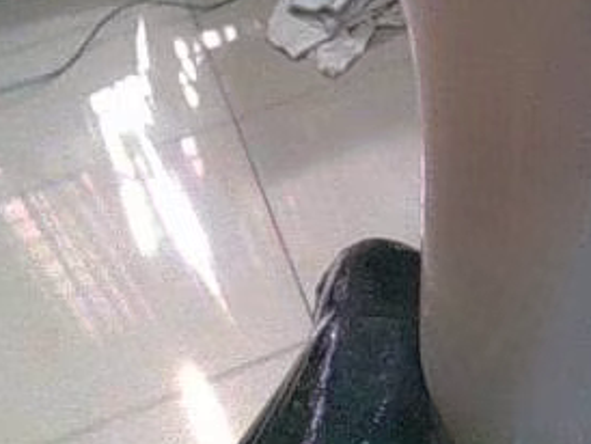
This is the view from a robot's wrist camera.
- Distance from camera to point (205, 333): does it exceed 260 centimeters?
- No.
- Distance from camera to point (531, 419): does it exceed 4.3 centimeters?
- Yes.
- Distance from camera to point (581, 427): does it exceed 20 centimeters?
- No.
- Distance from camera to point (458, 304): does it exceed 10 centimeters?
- No.
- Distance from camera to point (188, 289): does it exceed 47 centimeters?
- Yes.
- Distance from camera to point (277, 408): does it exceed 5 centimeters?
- Yes.
